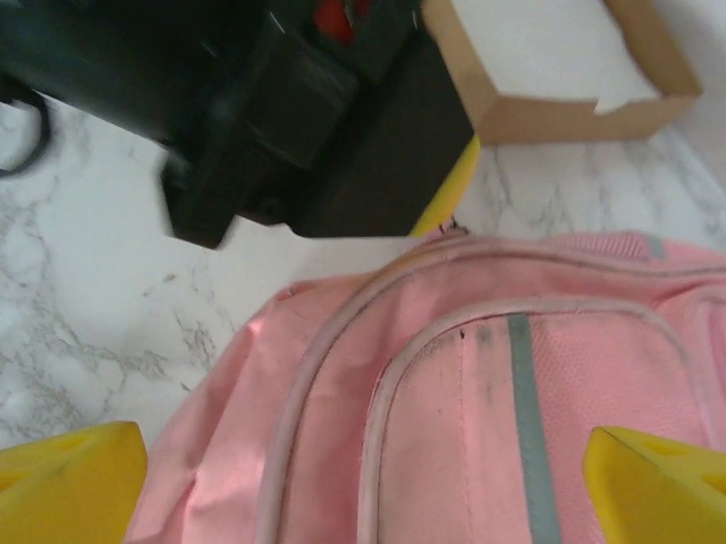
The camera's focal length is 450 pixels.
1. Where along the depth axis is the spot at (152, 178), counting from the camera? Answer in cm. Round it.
About 29 cm.
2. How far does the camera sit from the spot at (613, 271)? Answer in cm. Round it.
About 24 cm.
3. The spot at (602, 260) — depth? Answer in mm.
About 240 mm.
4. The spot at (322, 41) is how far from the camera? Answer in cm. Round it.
About 8 cm.
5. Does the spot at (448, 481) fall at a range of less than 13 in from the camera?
Yes.
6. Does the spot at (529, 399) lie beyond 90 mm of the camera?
Yes.
